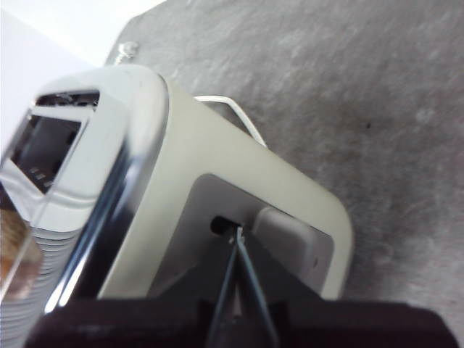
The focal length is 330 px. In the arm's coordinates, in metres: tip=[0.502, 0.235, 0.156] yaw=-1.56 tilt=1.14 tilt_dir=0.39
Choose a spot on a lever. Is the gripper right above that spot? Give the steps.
Lever: pixel (217, 225)
Where the gripper would land: (370, 318)
Gap right in the image ~ -0.008 m
Gap up in the image ~ 0.011 m
Image right, in the arm's axes = (cos(yaw), sin(yaw)) = (cos(-1.56), sin(-1.56)) = (0.011, -1.000)
Image up, in the arm's axes = (-sin(yaw), cos(yaw)) = (1.000, 0.011)
Move = gap right * image right + gap up * image up = -0.008 * (0.011, -1.000) + 0.011 * (1.000, 0.011) = (0.011, 0.008) m
Target = tip + move = (0.502, 0.235) + (0.011, 0.008) = (0.513, 0.243) m
Length of the move = sqrt(0.011**2 + 0.008**2) = 0.014 m
Lined up (within 0.02 m)? 0.014 < 0.02, so yes
